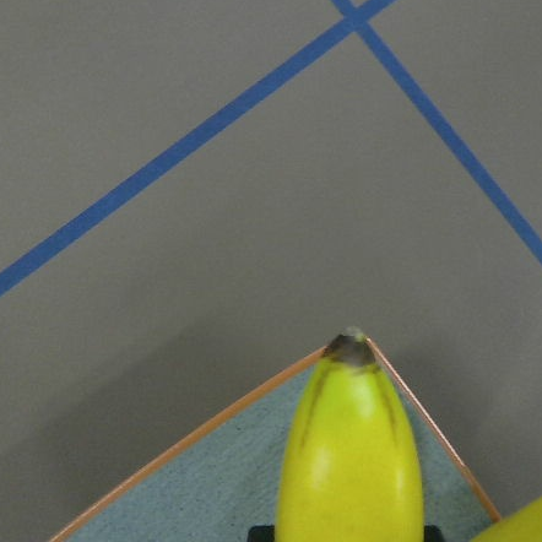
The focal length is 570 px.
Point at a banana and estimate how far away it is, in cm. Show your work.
Position in the image: (351, 473)
Edge pixels: (288, 435), (412, 435)
Apparent span = 412 - 288 = 124 px
Actual span: about 3.7 cm
Depth = focal length * actual span / apparent span = 570 * 3.7 / 124 = 17.0 cm
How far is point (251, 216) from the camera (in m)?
0.327
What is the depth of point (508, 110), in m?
0.353
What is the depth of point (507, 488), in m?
0.336
